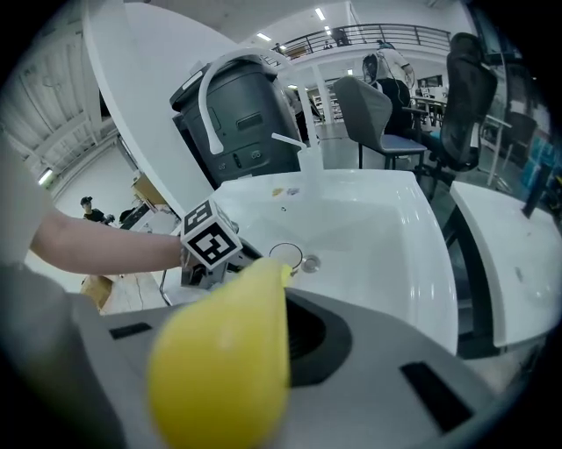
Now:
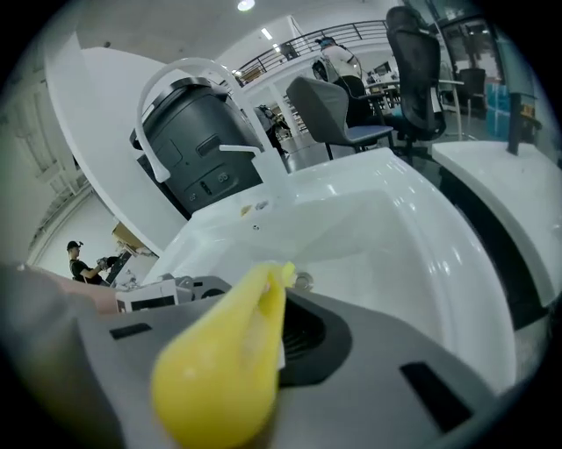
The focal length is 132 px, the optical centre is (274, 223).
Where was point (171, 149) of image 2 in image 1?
[211, 117]
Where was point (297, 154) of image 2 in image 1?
[326, 143]
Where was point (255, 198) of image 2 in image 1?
[288, 183]
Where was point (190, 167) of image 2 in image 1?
[226, 138]
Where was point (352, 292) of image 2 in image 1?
[349, 281]
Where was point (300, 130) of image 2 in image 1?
[335, 118]
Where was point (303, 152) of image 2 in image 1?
[333, 142]
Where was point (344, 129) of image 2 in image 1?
[380, 137]
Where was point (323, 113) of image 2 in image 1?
[365, 116]
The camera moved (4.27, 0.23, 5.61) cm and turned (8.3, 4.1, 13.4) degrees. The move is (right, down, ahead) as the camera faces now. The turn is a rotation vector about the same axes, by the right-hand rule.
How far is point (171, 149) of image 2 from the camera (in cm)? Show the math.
Match in image 1: (211, 117)
Lens distortion: too large to triangulate
Estimated depth ≈ 49.2 cm
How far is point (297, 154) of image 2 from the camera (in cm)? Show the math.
Match in image 1: (326, 143)
Lens distortion: too large to triangulate
Estimated depth ≈ 269.4 cm
